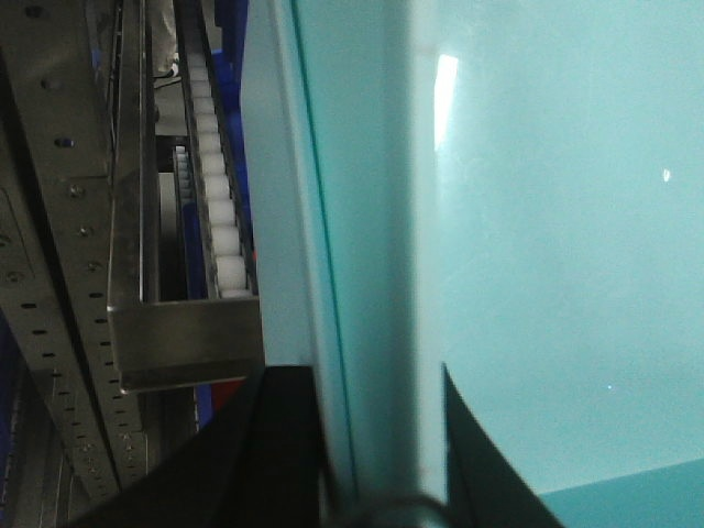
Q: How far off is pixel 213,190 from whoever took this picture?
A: roughly 49.6 cm
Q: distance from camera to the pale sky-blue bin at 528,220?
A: roughly 19.7 cm
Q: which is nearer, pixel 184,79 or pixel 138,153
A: pixel 138,153
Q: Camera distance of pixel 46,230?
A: roughly 42.5 cm
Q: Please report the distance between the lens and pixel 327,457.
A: roughly 8.4 cm
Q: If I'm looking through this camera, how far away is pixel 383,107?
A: roughly 7.4 cm
